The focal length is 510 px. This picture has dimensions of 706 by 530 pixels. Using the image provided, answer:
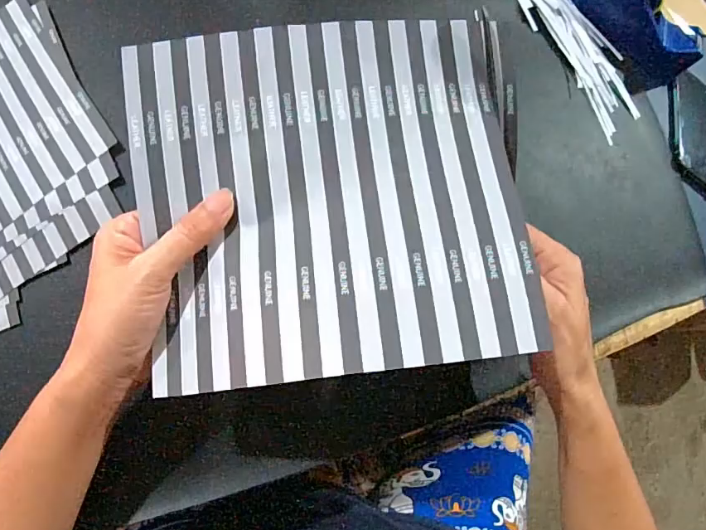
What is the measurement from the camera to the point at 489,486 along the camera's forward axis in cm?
46.0

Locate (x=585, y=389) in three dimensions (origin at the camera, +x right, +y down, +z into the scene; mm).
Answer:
(146, 74, 287)

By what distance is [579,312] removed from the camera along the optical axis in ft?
0.94

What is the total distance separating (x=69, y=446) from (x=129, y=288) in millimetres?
96

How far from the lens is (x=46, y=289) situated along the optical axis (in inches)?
12.11

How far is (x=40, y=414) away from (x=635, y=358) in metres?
1.55

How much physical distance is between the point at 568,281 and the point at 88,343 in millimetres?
275

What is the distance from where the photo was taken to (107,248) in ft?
0.84

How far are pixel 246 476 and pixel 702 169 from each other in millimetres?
570

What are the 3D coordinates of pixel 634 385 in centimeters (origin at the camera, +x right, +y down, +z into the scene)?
(86.0, 33.7, 133.7)

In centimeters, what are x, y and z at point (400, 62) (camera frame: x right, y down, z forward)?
(2.9, -11.8, 28.0)

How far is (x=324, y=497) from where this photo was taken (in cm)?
41.4

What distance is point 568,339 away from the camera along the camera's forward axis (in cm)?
27.9

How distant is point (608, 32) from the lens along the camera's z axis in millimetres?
485

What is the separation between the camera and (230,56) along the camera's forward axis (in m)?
0.26

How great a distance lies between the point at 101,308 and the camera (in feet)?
0.79
